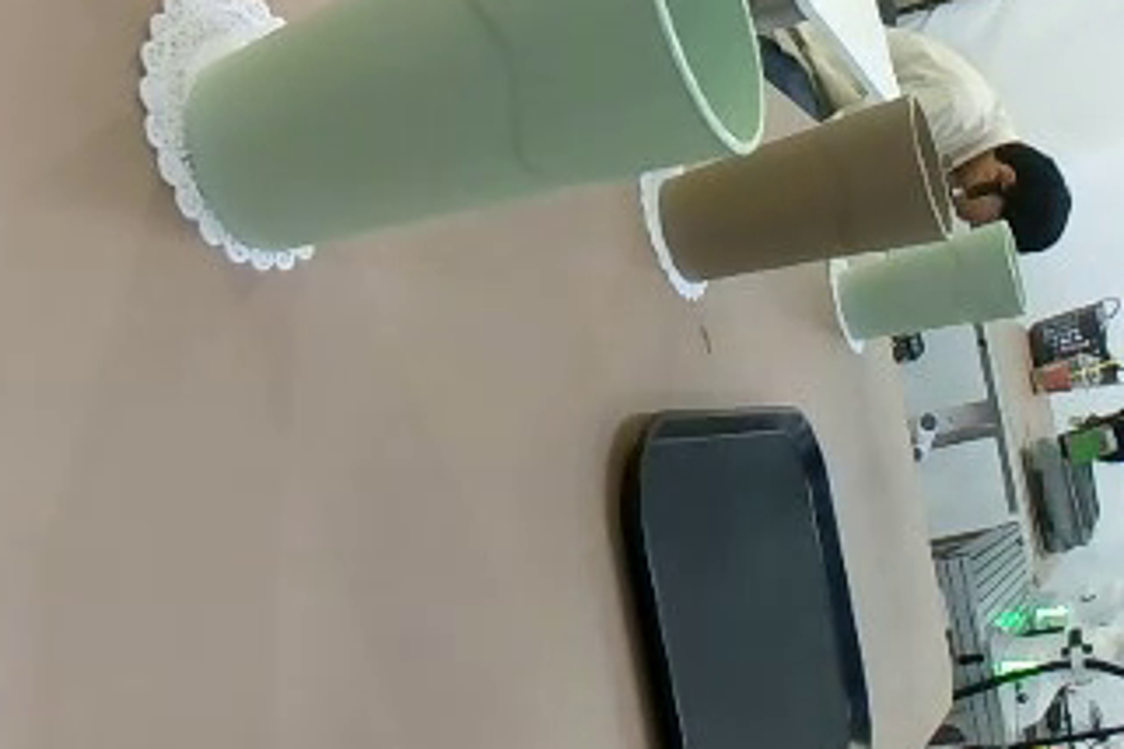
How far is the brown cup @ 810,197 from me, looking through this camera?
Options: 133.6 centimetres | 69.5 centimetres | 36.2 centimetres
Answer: 69.5 centimetres
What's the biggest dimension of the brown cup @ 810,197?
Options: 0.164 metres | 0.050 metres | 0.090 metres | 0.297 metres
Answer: 0.164 metres
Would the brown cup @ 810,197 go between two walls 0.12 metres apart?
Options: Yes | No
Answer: Yes
